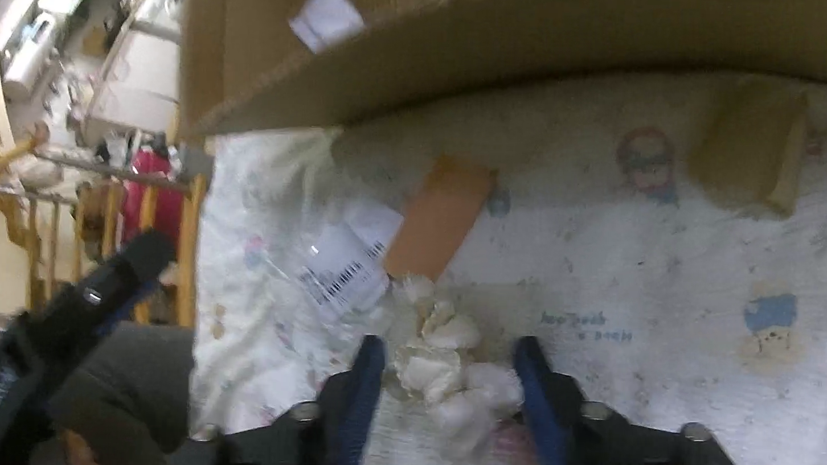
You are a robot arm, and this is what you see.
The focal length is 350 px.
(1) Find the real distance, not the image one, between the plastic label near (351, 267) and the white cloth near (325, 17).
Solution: 12.7 centimeters
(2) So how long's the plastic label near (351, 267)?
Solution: 5.6 centimeters
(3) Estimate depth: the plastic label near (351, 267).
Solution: 14.4 centimeters
